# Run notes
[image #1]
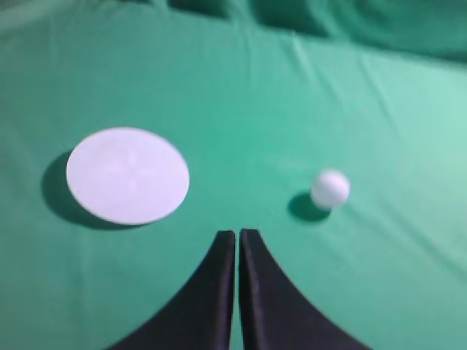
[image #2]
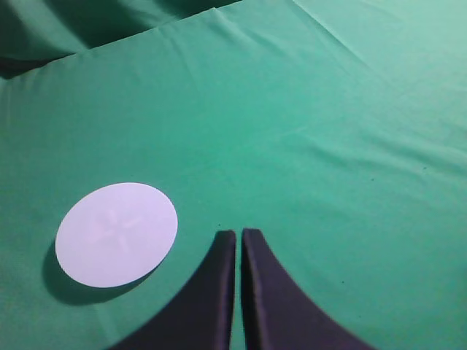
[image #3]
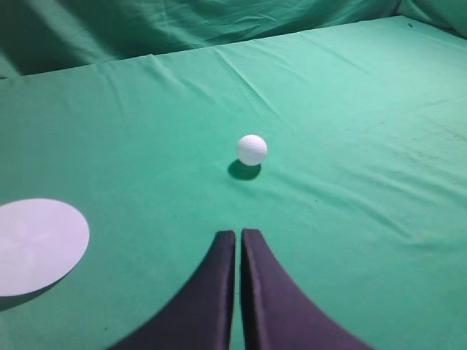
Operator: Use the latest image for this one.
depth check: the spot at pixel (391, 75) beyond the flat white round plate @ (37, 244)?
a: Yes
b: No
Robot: a
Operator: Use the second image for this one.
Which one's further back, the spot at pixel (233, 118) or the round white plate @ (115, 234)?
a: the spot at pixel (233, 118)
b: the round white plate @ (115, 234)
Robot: a
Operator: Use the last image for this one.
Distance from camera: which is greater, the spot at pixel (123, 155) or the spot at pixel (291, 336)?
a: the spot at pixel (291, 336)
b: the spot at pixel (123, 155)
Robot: b
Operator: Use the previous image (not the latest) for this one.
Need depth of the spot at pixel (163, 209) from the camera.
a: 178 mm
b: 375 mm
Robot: b
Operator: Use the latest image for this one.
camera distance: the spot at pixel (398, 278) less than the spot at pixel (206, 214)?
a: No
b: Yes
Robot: b
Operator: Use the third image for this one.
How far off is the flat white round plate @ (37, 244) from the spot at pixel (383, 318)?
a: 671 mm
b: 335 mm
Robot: b
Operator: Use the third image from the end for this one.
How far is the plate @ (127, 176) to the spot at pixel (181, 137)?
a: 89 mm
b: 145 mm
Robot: a
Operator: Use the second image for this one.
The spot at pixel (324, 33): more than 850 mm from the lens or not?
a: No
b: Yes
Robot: a
